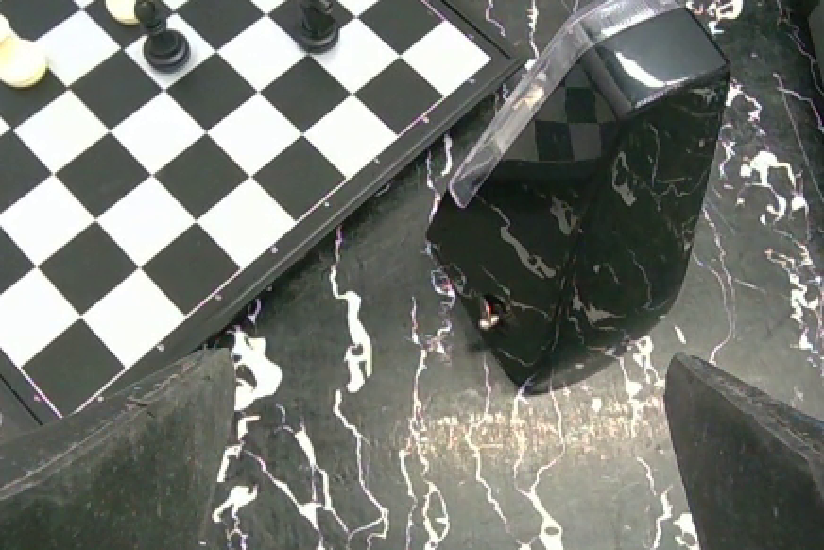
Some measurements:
### How far do the fingertips need to slide left or right to match up with the chessboard at (97, 214) (inches)?
7.1 in to the left

### fingertips to the chessboard at (97, 214), forward component along the gripper's pointing direction only (inches)?
7.2 in

